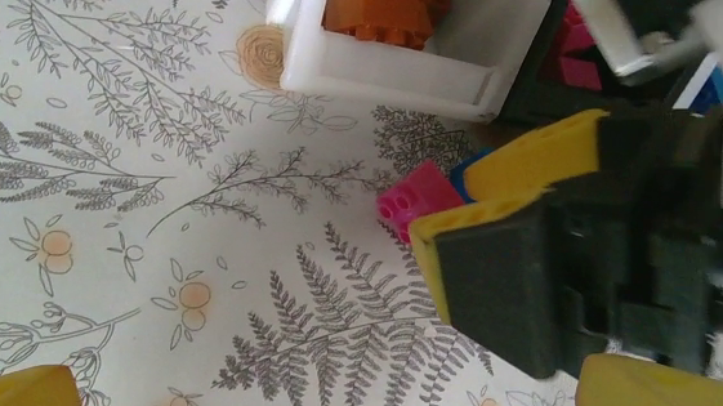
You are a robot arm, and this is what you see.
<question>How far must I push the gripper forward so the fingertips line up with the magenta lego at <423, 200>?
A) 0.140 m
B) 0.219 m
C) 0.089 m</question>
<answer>A) 0.140 m</answer>
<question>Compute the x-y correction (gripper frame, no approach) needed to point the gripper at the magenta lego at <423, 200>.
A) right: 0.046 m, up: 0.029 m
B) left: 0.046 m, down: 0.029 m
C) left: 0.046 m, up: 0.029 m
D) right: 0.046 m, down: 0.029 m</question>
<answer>D) right: 0.046 m, down: 0.029 m</answer>
